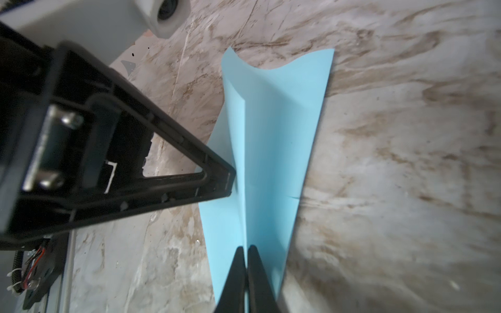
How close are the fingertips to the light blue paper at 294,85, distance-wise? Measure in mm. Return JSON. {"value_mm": 108}
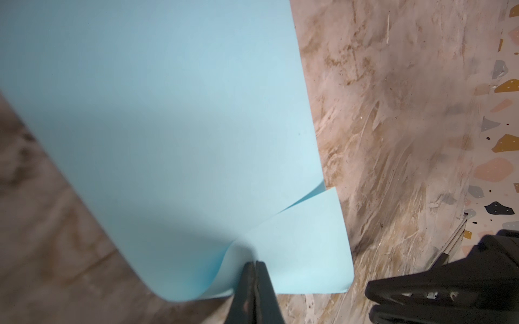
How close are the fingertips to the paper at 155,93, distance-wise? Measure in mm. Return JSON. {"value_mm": 88}
